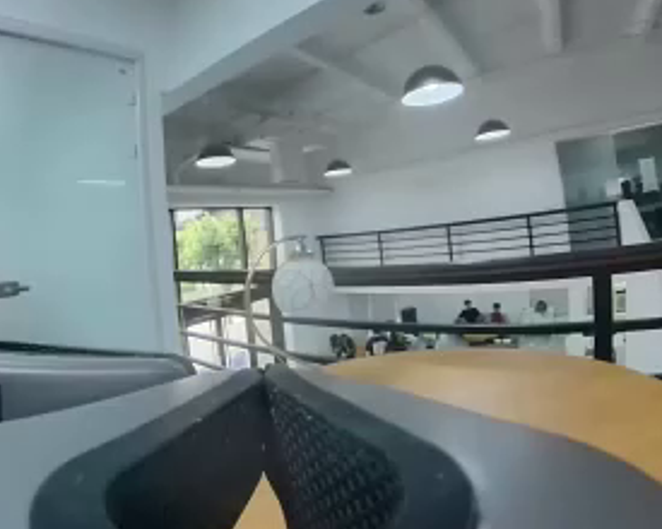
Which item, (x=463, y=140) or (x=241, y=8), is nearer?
(x=241, y=8)

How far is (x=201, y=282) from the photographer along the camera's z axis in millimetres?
2007

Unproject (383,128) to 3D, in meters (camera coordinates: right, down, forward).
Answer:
(0.959, -2.290, 5.986)

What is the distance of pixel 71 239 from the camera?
1.529m

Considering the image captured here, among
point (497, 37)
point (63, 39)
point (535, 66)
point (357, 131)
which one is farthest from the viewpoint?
point (357, 131)

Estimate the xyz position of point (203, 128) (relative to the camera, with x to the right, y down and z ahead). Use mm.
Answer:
(-1755, -1870, 4587)

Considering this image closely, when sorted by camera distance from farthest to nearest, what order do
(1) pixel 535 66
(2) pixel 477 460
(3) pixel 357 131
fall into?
(3) pixel 357 131, (1) pixel 535 66, (2) pixel 477 460

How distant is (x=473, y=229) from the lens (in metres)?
6.080

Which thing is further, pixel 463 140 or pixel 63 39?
pixel 463 140

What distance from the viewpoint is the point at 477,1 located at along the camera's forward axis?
3.351 meters

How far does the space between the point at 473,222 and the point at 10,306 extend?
6135 mm

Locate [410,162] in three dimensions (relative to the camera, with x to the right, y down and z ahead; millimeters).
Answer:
(1400, -1716, 6127)

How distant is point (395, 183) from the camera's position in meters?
6.545

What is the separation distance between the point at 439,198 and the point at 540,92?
2353 millimetres

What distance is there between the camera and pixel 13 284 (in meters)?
1.303

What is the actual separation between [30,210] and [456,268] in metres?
1.866

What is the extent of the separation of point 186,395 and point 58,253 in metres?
1.886

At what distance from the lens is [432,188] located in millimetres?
6279

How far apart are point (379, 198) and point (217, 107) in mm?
3478

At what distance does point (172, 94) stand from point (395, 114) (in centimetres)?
461.2

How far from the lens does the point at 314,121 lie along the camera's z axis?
206.83 inches

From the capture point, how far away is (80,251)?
5.169ft

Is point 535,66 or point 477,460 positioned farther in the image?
point 535,66
